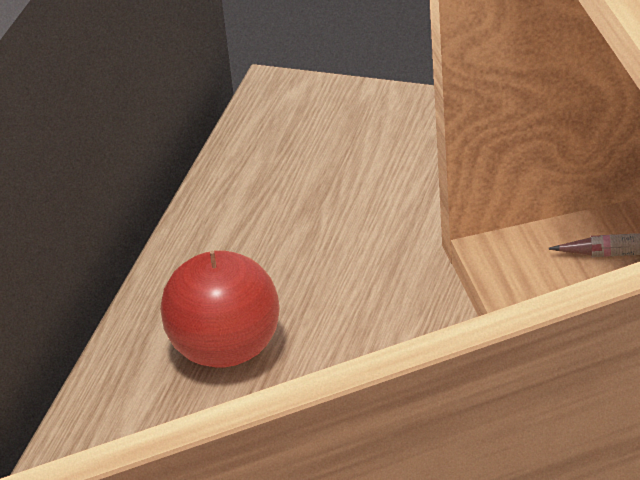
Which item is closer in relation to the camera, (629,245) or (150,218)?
(629,245)

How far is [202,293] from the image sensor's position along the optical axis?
1.097 m

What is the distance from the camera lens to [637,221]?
1176 mm

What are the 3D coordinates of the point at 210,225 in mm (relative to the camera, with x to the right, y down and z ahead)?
(-65, -9, 1231)

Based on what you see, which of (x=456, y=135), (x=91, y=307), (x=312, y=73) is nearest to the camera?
(x=456, y=135)

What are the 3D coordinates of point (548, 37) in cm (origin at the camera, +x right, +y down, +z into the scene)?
(12.2, -10.8, 110.8)

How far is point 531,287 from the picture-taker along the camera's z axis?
1139 mm

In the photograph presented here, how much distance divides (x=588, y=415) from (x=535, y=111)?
0.459 metres

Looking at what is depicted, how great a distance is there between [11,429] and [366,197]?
261mm

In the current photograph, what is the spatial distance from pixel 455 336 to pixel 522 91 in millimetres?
482

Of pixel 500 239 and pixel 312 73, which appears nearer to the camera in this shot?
pixel 500 239

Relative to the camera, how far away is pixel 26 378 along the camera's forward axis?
1.135 metres

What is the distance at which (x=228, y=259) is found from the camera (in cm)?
111.3

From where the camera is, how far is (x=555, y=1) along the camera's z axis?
3.592ft

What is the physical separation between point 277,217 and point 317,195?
0.100 ft

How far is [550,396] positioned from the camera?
2.241 feet

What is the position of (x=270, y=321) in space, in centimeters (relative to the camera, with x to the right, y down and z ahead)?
(-2.6, 4.4, 111.0)

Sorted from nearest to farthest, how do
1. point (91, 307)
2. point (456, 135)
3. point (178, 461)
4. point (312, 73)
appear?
point (178, 461) < point (456, 135) < point (91, 307) < point (312, 73)

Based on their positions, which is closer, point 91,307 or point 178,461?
point 178,461

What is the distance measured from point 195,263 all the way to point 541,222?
206 millimetres

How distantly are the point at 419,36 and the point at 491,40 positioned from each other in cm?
140.3

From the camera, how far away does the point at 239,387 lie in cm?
111.9

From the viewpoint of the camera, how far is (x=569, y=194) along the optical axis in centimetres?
117.8
